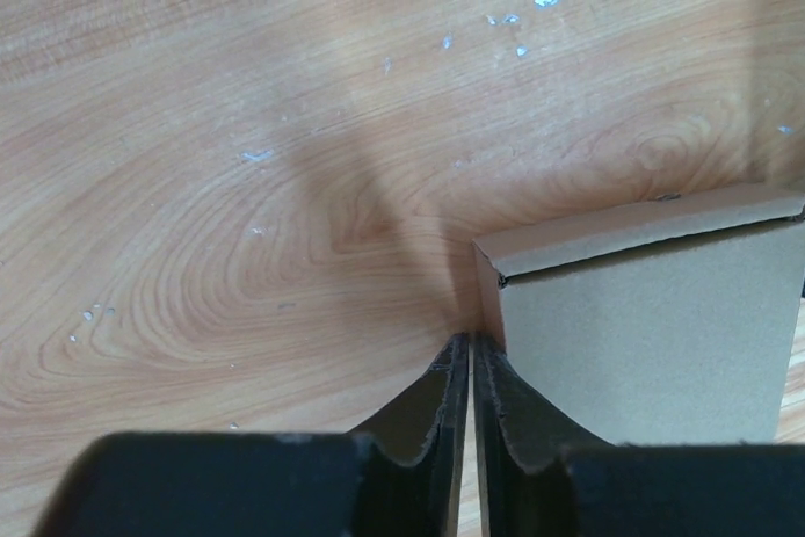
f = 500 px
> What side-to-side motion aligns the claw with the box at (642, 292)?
0.043 meters right
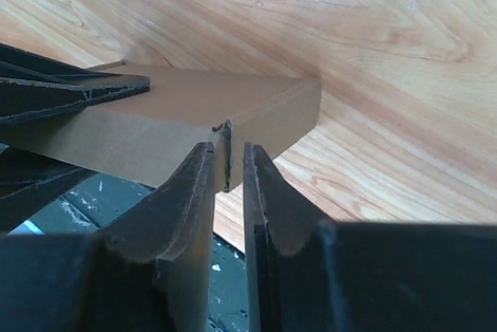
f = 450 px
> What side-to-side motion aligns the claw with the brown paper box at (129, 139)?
0.031 meters left
